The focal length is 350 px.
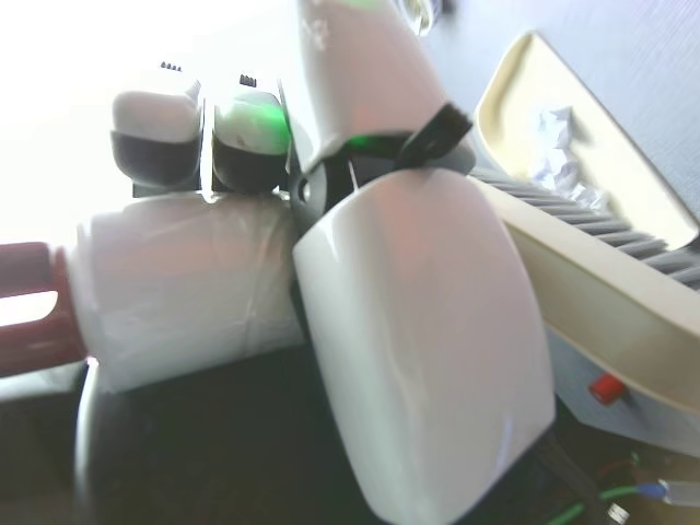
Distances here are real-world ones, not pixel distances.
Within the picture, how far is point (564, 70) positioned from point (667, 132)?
0.078 m

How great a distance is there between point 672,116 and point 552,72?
86mm

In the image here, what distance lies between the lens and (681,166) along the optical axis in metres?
0.188

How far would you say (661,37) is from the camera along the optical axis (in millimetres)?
162

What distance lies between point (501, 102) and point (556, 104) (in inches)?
2.40

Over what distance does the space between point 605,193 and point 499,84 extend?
0.123m

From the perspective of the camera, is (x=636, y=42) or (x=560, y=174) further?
(x=560, y=174)

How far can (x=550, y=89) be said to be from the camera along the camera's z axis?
0.804ft

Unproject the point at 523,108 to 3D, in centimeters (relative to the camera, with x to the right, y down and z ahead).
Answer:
(14.2, -14.4, 28.2)

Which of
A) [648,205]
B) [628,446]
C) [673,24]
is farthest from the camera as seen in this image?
[628,446]

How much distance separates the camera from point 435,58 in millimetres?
341

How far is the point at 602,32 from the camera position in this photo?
18.8cm

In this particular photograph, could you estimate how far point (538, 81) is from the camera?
250 mm

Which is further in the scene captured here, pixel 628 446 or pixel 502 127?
pixel 628 446

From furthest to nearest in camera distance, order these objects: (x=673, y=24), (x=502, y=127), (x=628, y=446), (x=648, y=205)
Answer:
(x=628, y=446), (x=502, y=127), (x=648, y=205), (x=673, y=24)

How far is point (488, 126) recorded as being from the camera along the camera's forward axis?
33.2 centimetres

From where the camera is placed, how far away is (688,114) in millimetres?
170

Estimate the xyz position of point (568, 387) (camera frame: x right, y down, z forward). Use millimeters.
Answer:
(368, 180, 579)

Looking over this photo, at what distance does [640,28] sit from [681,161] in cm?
7.5

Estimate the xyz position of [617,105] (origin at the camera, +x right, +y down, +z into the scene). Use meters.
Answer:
(0.164, -0.109, 0.205)

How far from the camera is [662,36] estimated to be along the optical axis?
162 millimetres

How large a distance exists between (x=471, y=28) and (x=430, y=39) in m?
0.066
